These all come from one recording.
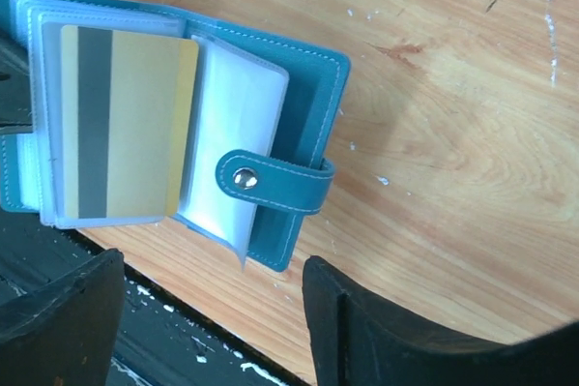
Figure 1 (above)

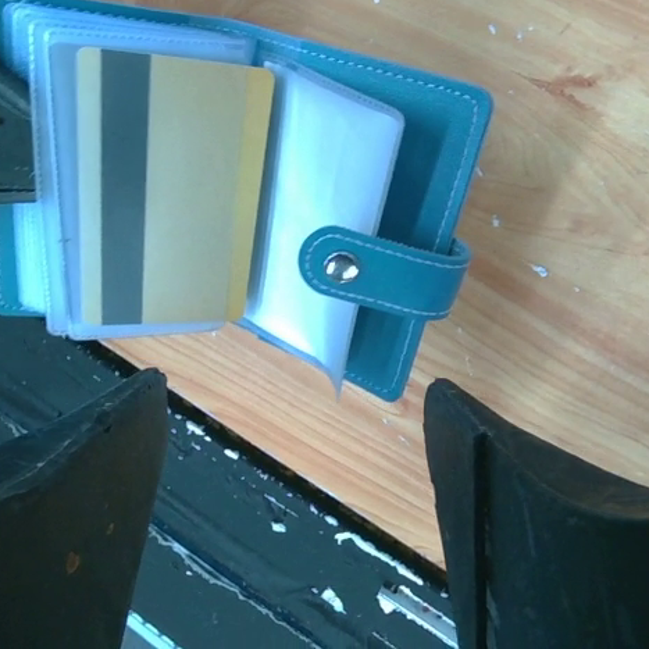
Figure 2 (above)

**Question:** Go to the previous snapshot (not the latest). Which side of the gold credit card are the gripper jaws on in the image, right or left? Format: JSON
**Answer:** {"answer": "right"}

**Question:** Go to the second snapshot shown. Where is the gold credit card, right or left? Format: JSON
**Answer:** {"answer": "left"}

